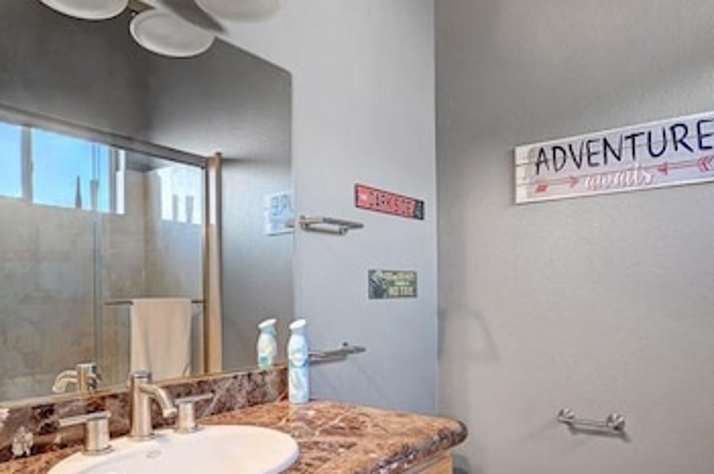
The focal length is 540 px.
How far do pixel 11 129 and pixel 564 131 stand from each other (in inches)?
70.6

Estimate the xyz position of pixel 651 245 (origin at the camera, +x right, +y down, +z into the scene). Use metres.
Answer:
(1.00, 0.04, 1.91)

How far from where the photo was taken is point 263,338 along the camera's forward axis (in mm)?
1537

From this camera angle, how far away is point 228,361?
1481 mm

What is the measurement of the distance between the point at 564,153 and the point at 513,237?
352 millimetres

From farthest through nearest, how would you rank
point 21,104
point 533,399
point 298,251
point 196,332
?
point 533,399 > point 298,251 > point 196,332 > point 21,104

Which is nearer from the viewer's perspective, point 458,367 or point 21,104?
point 21,104

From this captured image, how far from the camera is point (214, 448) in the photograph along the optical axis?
3.72 feet

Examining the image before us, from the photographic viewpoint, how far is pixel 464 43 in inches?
93.8

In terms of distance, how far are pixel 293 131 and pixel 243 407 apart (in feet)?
2.86

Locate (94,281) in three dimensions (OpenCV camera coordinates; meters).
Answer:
(-0.60, 0.11, 1.18)

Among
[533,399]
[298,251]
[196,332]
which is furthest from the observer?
[533,399]

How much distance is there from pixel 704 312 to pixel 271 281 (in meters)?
1.40

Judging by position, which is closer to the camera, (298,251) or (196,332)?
(196,332)

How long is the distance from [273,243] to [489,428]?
121 centimetres

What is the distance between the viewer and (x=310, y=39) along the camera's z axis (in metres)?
1.86

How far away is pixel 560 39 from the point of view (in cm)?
216

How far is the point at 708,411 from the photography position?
175 centimetres

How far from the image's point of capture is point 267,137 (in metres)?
1.67

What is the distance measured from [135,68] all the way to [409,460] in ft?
3.68

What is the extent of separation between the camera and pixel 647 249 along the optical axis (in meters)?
1.91

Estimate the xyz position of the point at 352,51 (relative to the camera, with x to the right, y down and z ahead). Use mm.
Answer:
(-23, -653, 2034)

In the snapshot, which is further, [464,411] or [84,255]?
[464,411]
